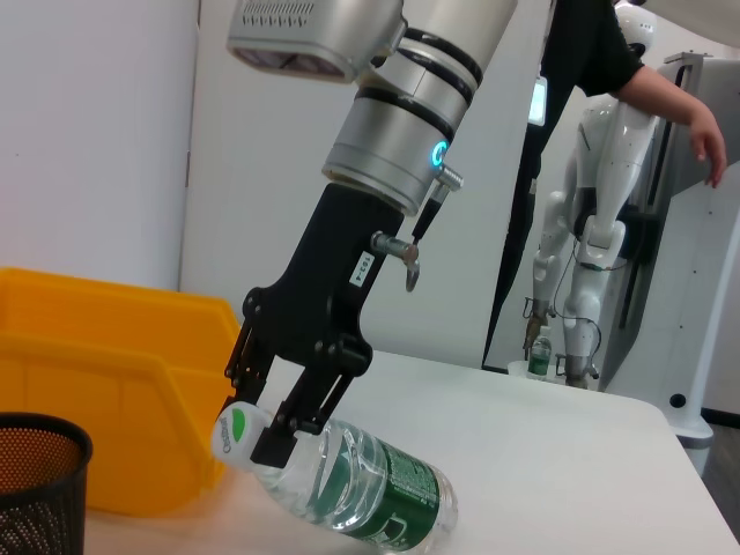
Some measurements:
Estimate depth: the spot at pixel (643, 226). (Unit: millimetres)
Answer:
1946 mm from the camera.
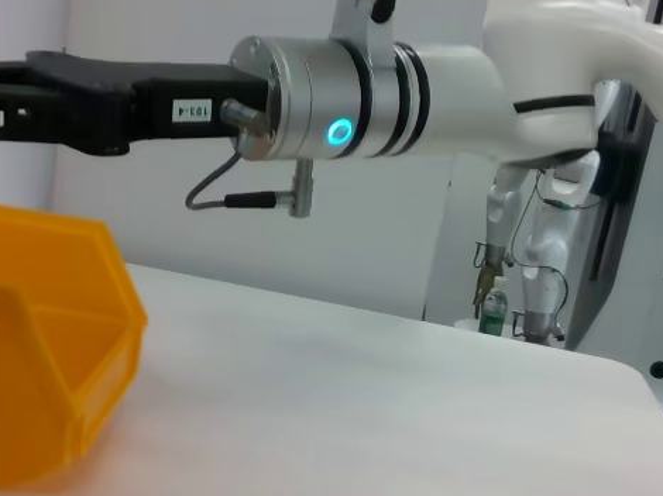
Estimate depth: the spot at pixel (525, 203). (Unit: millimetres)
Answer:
2352 mm from the camera.
